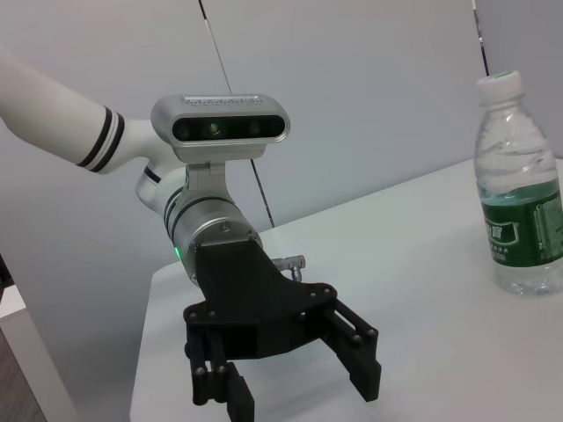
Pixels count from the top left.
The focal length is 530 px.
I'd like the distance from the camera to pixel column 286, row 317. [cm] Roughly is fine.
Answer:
31
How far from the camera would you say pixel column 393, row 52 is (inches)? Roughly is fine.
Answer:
32
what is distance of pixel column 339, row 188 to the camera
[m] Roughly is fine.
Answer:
0.86
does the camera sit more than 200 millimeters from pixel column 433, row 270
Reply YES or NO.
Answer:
YES
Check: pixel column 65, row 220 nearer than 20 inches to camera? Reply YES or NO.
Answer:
NO
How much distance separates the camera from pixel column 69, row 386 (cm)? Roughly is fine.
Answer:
86
